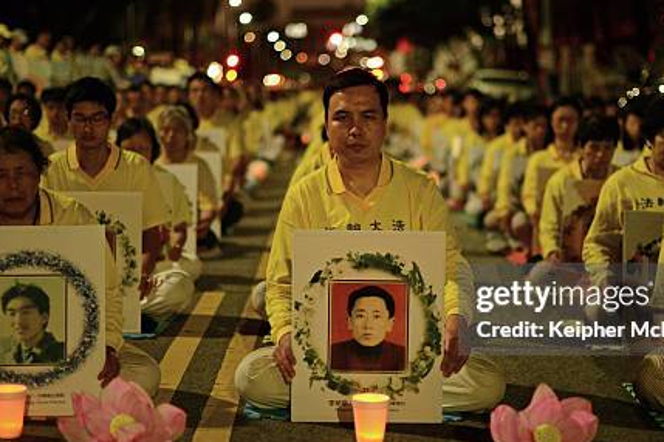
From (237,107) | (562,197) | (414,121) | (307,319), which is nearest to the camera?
(307,319)

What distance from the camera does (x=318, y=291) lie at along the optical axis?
7239 millimetres

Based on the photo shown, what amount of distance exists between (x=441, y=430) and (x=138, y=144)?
16.9ft

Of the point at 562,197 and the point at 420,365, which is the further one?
the point at 562,197

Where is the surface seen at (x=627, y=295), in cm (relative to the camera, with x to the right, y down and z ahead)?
(193, 49, 1013)

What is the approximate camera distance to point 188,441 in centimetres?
731

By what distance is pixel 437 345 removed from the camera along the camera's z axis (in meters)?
7.24

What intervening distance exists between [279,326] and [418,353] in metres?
0.67

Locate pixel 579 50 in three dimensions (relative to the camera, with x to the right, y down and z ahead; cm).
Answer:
(899, -621, 5616)

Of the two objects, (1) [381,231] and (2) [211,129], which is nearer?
(1) [381,231]

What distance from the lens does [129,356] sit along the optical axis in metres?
7.97

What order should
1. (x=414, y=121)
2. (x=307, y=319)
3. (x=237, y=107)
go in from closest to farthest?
(x=307, y=319)
(x=237, y=107)
(x=414, y=121)

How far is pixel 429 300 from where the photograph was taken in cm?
723

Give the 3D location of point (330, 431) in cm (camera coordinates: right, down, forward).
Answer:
(-1, 100, 734)

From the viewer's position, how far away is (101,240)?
733 centimetres

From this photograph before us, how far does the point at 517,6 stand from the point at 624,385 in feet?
181

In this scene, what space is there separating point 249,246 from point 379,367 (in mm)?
9777

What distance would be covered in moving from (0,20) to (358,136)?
126 ft

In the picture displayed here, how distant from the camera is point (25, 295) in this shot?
7.31 meters

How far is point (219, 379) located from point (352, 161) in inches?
78.1

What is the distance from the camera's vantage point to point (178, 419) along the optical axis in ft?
21.5

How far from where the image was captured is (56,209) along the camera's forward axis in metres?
7.70

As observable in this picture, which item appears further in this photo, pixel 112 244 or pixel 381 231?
pixel 112 244
